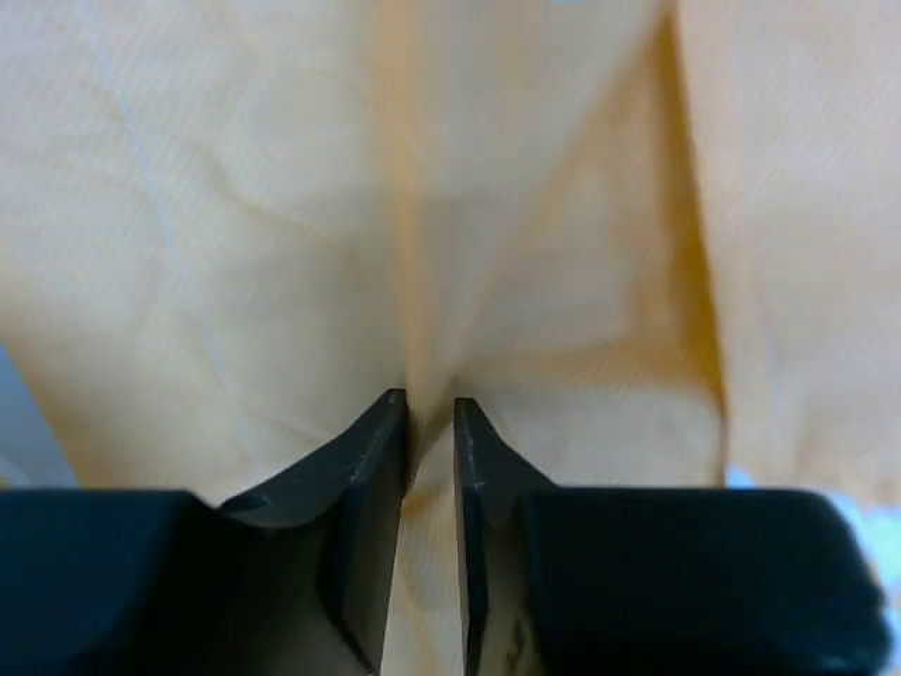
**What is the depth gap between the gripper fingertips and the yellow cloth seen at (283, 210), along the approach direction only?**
0.7 in.

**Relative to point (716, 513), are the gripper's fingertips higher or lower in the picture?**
Higher.

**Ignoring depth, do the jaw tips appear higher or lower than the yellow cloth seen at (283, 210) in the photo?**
Lower.

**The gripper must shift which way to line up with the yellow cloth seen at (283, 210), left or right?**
Left.

